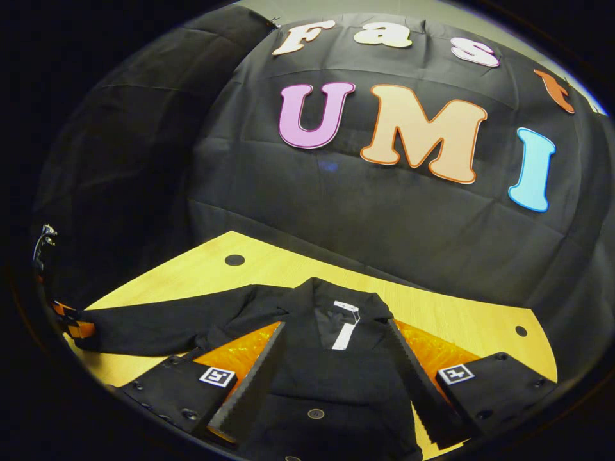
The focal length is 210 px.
The desk seen at (460, 314) and the point at (448, 113) sit about 24.9 inches from each other.
The distance from the camera to the desk seen at (460, 314) is 14.3 inches.
Seen from the camera, the point at (186, 339) lies at a depth of 9.6 inches.
Seen from the camera, the point at (305, 310) lies at a depth of 14.1 inches.
Relative to the camera, the point at (261, 333) sits at a depth of 4.7 inches.
Depth-wise, of the point at (448, 113) and the point at (305, 164), the nearer is the point at (448, 113).
The direct distance between the point at (305, 310) and the point at (261, 333) works out to 10.1 inches.
Measured from the camera, the point at (327, 206) is 27.0 inches away.
